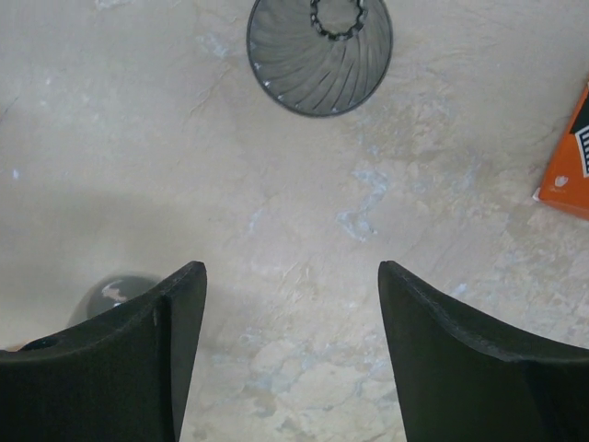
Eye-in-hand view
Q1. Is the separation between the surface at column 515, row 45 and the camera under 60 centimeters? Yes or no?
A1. Yes.

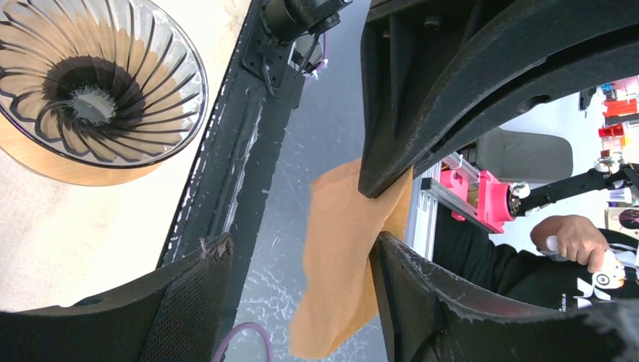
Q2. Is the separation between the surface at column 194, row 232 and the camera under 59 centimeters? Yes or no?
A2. Yes.

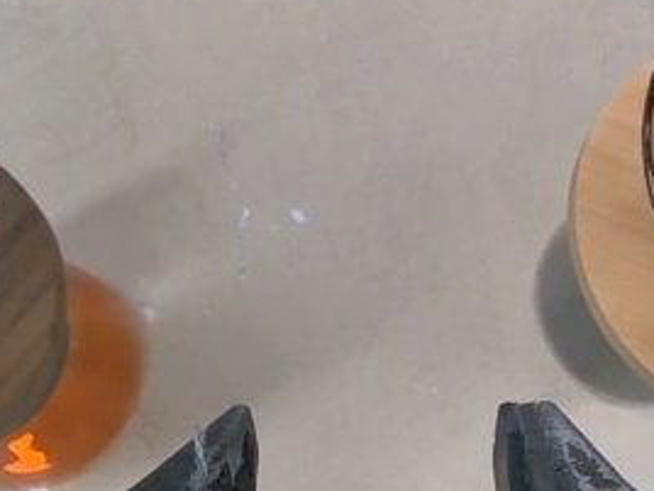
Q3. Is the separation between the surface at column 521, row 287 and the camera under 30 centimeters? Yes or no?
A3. No.

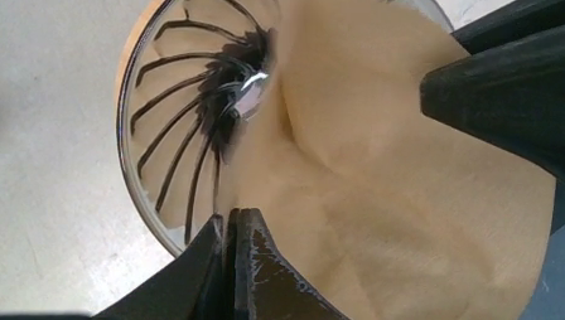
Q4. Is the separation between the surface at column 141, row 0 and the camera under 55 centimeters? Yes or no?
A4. Yes.

